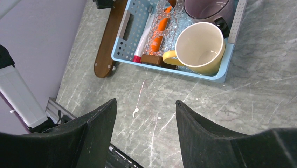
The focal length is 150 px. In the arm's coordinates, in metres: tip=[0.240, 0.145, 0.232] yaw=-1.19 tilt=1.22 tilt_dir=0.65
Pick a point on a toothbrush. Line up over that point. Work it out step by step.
Toothbrush: at (143, 35)
Spot straight below the gripper: (209, 114)
Gap right in the picture ≈ -0.154 m
Gap up in the picture ≈ 0.229 m
Picture right, in the arm's axes = (cos(yaw), sin(yaw)) = (cos(-1.19), sin(-1.19)) = (0.372, -0.928)
Picture up, in the arm's axes = (-sin(yaw), cos(yaw)) = (0.928, 0.372)
Move = gap right × picture right + gap up × picture up = -0.154 × (0.372, -0.928) + 0.229 × (0.928, 0.372) = (0.155, 0.228) m
New position = tip + move = (0.240, 0.145) + (0.155, 0.228) = (0.395, 0.373) m
Distance to move = √(0.155² + 0.228²) = 0.276 m
Lined up already (within 0.02 m)? 0.276 ≥ 0.02, so no
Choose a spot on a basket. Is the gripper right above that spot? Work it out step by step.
Basket: at (227, 62)
Spot straight below the gripper: (209, 114)
Gap right in the picture ≈ 0.059 m
Gap up in the picture ≈ 0.075 m
Picture right, in the arm's axes = (cos(yaw), sin(yaw)) = (cos(-1.19), sin(-1.19)) = (0.372, -0.928)
Picture up, in the arm's axes = (-sin(yaw), cos(yaw)) = (0.928, 0.372)
Move = gap right × picture right + gap up × picture up = 0.059 × (0.372, -0.928) + 0.075 × (0.928, 0.372) = (0.092, -0.027) m
New position = tip + move = (0.240, 0.145) + (0.092, -0.027) = (0.332, 0.118) m
Distance to move = √(0.092² + (-0.027)²) = 0.096 m
Lined up (within 0.02 m)? 0.096 ≥ 0.02, so no
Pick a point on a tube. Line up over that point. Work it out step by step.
Tube: at (160, 33)
Spot straight below the gripper: (209, 114)
Gap right in the picture ≈ -0.096 m
Gap up in the picture ≈ 0.211 m
Picture right, in the arm's axes = (cos(yaw), sin(yaw)) = (cos(-1.19), sin(-1.19)) = (0.372, -0.928)
Picture up, in the arm's axes = (-sin(yaw), cos(yaw)) = (0.928, 0.372)
Move = gap right × picture right + gap up × picture up = -0.096 × (0.372, -0.928) + 0.211 × (0.928, 0.372) = (0.160, 0.168) m
New position = tip + move = (0.240, 0.145) + (0.160, 0.168) = (0.400, 0.313) m
Distance to move = √(0.160² + 0.168²) = 0.232 m
Lined up already (within 0.02 m)? 0.232 ≥ 0.02, so no
